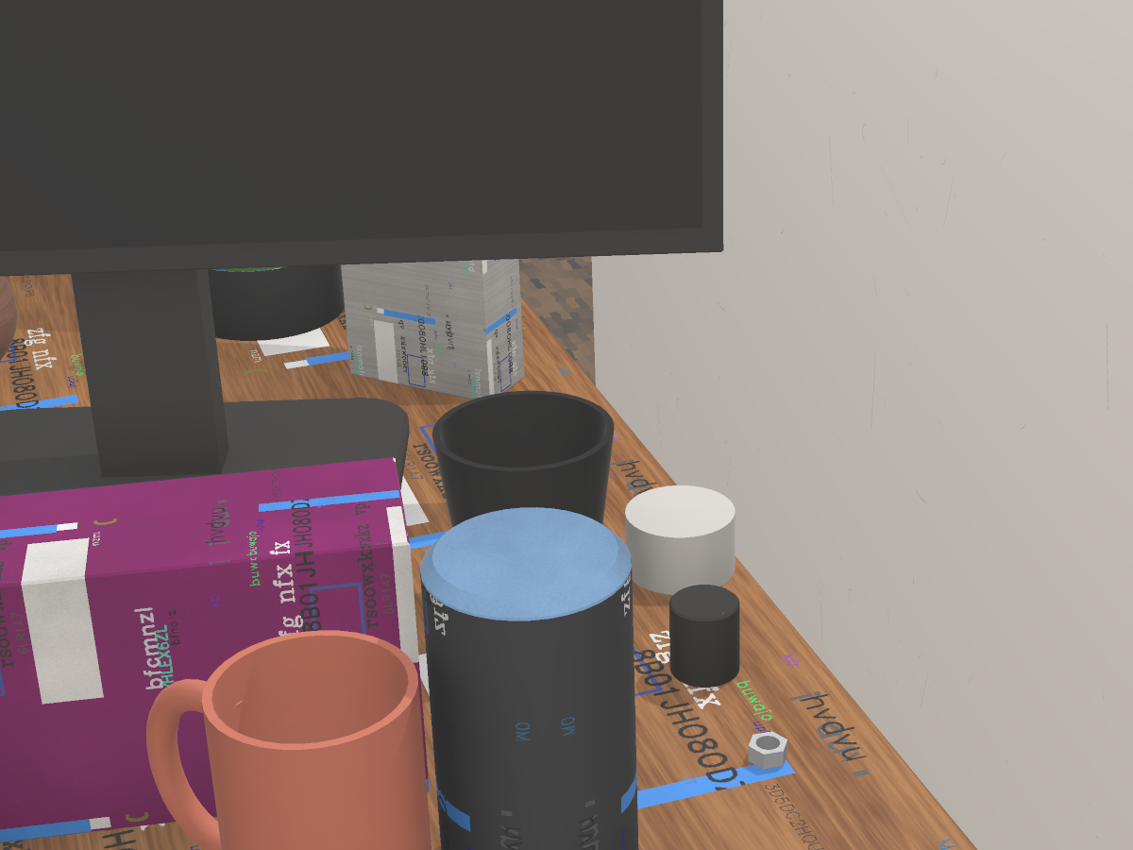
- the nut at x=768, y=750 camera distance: 28.9in.
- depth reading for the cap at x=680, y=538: 32.9in.
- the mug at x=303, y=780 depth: 23.4in.
